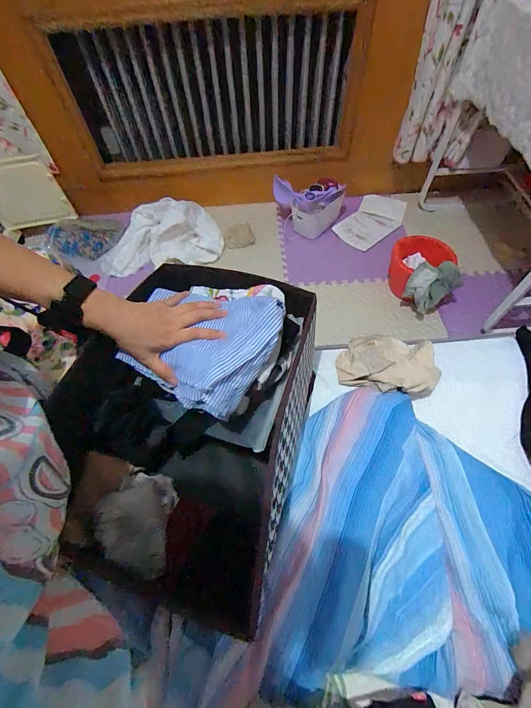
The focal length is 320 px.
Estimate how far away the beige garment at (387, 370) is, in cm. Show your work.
Edges: (335, 359), (440, 372)
True span ≈ 19.5 cm
Span in the image = √((440 - 335)² + (372 - 359)²) = 106 px
Depth = focal length × true span / span in the image = 320 × 19.5 / 106 = 58.9 cm
